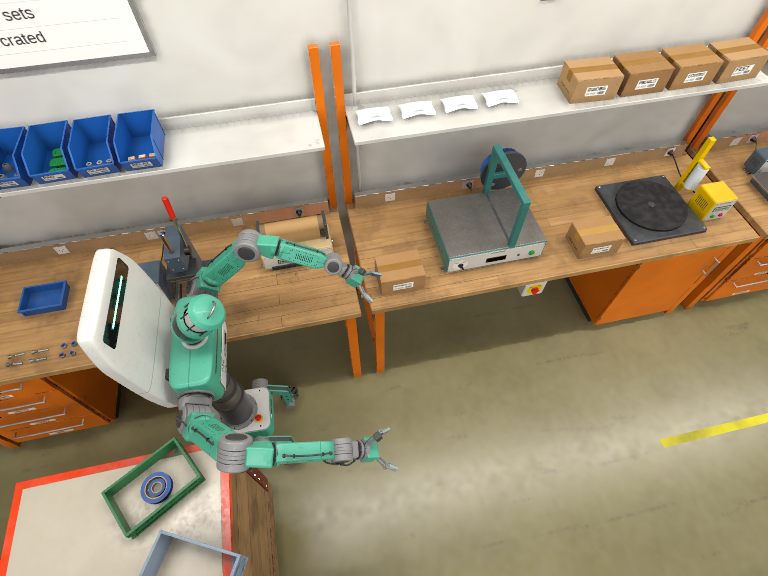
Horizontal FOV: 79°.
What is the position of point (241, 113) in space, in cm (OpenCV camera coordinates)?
(-63.4, -77.6, 207.7)

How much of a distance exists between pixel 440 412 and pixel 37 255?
7.806 ft

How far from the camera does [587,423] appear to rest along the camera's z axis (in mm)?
2826

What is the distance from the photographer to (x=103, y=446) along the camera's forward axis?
2.75 meters

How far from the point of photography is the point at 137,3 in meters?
1.67

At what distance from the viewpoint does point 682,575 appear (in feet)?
7.83

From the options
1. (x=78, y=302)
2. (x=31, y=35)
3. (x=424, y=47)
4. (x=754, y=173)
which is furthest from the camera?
(x=754, y=173)

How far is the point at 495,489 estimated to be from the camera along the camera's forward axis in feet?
8.59

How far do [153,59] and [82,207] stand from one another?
0.93 metres

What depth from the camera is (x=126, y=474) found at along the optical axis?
1754 mm

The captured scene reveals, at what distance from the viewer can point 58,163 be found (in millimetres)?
1922

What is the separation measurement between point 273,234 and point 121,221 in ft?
2.86

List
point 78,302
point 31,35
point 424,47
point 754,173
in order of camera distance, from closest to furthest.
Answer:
point 31,35 < point 424,47 < point 78,302 < point 754,173

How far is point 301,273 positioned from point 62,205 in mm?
1214

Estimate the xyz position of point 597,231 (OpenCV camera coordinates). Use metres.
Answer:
(1.093, -0.289, 2.391)

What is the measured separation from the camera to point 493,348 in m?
3.11

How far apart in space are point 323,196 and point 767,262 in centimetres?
275.5

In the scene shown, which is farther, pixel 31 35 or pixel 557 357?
pixel 557 357

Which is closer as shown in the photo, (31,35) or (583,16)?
(31,35)

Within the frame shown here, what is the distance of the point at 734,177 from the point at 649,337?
110.0 cm

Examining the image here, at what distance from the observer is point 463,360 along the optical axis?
3059 mm

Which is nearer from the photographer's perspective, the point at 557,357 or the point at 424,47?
the point at 424,47

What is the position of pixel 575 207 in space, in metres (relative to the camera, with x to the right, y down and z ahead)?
(1.087, -0.457, 2.649)
